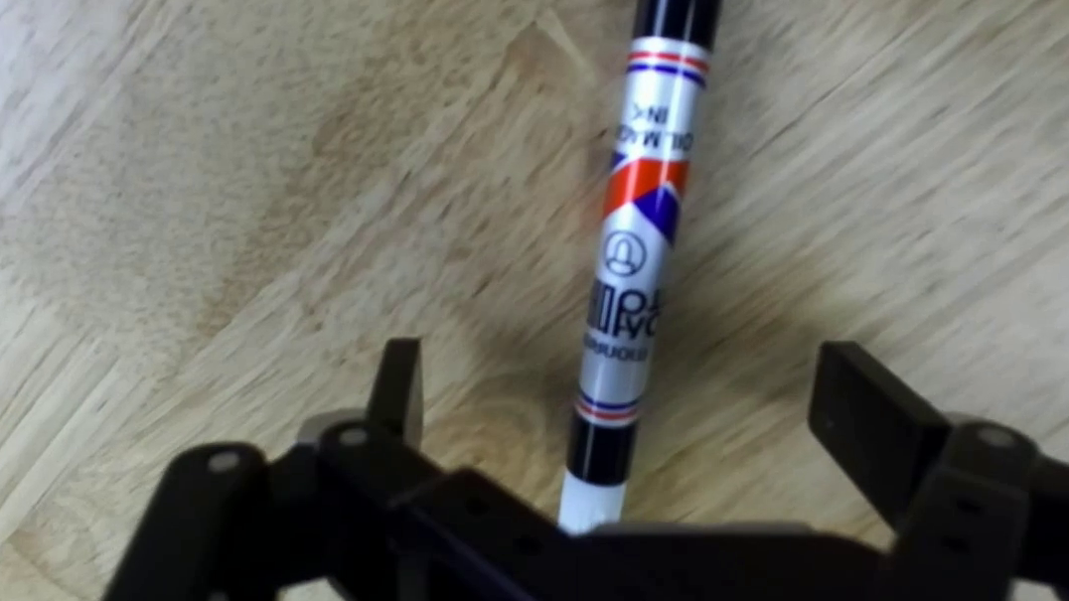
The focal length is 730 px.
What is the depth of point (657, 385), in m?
0.171
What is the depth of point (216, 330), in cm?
17.4
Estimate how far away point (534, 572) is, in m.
0.080
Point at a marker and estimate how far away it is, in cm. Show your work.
Pixel: (642, 229)
Opposite edges: (604, 216), (674, 230)
Size in the image = √((674 - 604)² + (230 - 216)²) = 71 px
Real size ≈ 1.4 cm
Distance from the camera = focal length · real size / size in the image = 730 · 1.4 / 71 = 14.4 cm
